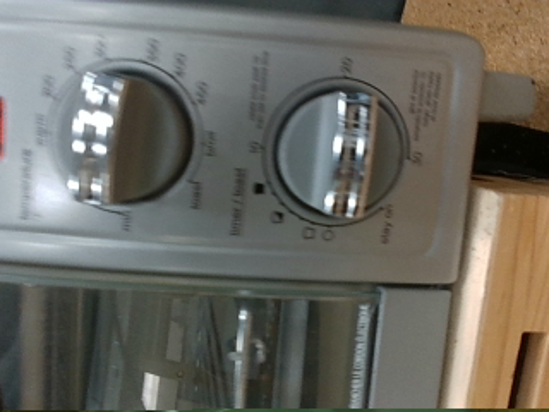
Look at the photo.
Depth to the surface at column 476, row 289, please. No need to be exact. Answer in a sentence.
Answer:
Looking through the camera, the surface at column 476, row 289 is about 0.16 metres away.
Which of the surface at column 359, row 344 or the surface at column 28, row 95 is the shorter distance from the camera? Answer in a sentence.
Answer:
Of the surface at column 359, row 344 and the surface at column 28, row 95, the shallower in depth is the surface at column 28, row 95.
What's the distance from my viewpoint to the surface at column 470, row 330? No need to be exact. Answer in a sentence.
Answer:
The distance between the camera and the surface at column 470, row 330 comes out to 0.16 metres.
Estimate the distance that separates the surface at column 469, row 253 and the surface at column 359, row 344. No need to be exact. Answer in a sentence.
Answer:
The surface at column 469, row 253 and the surface at column 359, row 344 sit about 0.05 metres from each other.
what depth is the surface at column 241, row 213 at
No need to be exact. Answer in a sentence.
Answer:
The depth of the surface at column 241, row 213 is 0.15 metres.
